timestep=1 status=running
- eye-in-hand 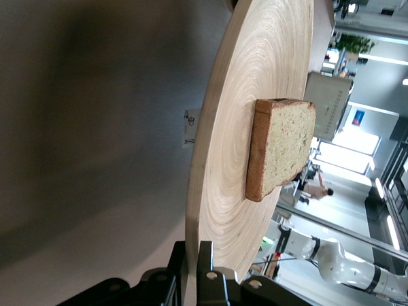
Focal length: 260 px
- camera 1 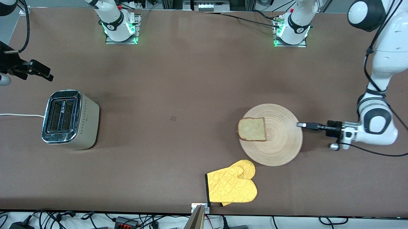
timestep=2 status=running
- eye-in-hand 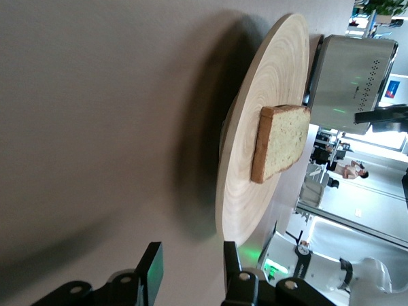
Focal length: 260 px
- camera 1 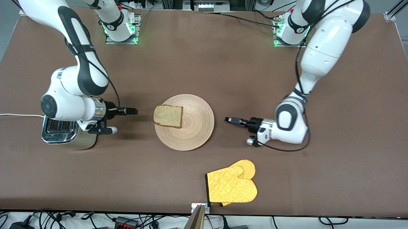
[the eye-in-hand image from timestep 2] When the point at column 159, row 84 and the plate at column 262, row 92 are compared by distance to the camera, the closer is the point at column 159, row 84.
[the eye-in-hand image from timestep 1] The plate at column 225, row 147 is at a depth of 7.8 inches.
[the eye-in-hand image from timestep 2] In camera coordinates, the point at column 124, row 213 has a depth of 7.2 inches.
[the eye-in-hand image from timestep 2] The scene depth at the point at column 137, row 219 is 7.8 inches.
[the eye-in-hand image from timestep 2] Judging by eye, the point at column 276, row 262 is 34.1 inches from the camera.
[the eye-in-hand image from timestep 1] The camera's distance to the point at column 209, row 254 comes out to 5.7 inches.
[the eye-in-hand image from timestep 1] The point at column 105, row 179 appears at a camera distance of 7.8 inches.
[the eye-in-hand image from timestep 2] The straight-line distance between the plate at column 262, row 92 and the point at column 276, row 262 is 29.3 inches.
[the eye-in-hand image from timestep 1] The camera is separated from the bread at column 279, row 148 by 10.5 inches.
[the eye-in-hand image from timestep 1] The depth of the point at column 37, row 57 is 5.0 inches.
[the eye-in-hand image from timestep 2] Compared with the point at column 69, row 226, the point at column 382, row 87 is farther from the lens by 17.6 inches.
